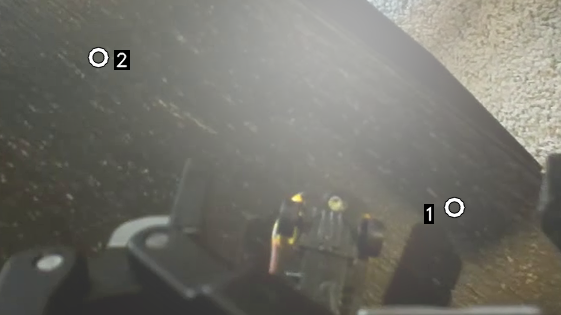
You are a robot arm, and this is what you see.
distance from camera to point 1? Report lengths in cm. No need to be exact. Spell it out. Twenty centimetres.
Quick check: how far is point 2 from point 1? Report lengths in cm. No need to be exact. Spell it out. Thirteen centimetres.
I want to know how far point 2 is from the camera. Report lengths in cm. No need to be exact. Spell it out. Twenty centimetres.
